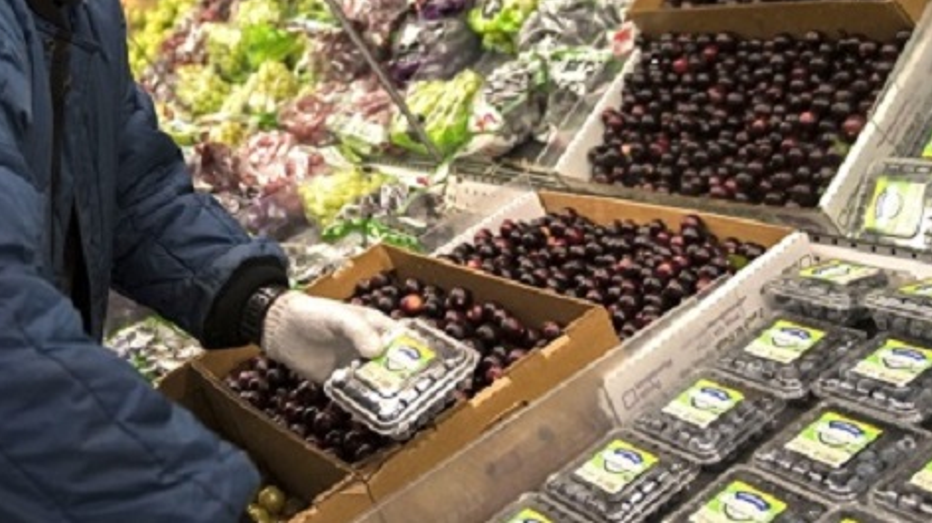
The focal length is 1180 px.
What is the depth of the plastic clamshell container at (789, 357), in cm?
184.5
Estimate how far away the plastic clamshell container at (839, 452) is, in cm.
160.2
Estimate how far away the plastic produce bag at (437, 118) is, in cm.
354.3
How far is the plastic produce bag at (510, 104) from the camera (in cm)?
329.9
